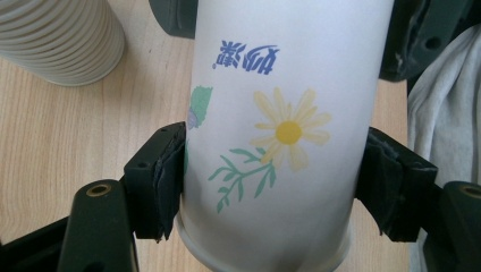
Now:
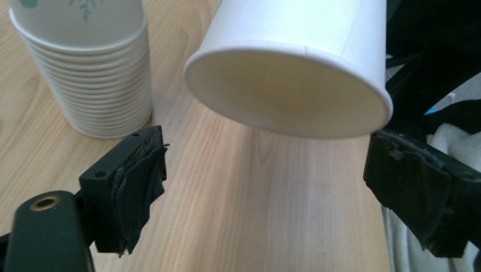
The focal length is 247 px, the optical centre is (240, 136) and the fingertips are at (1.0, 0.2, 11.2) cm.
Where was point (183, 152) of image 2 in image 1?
[173, 84]
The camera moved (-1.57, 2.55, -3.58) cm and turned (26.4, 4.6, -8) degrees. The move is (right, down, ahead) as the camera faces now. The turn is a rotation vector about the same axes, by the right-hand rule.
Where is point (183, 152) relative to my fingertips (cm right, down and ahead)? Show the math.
Match in image 1: (173, 84)
Lens distortion: small
Without the rotation = (173, 84) rotated by (-26.4, -4.6, 8) degrees = (151, 189)
Shift in y = 189 - 152 = 37 px
Pixels from centre = 189 - 136 = 53 px
Depth = (focal length * move down - pixels from centre * move ahead) / shift = (247 * 2.55 - 53 * (-3.58)) / 37 = (629.85 - (-189.74)) / 37 = 819.59 / 37 = 22.2 cm
Right of the camera = (x - centre x) * depth / focal length = (183 - 240) * 22.2 / 247 = -5.1 cm
Down from the camera = (y - centre y) * depth / focal length = (152 - 136) * 22.2 / 247 = 1.4 cm
From the fingertips = (right, down, depth) - fingertips = (-5.1, 1.4, 22.2) - (1.0, 0.2, 11.2) = (-6.1, 1.2, 11.0) cm
Between the fingers? no
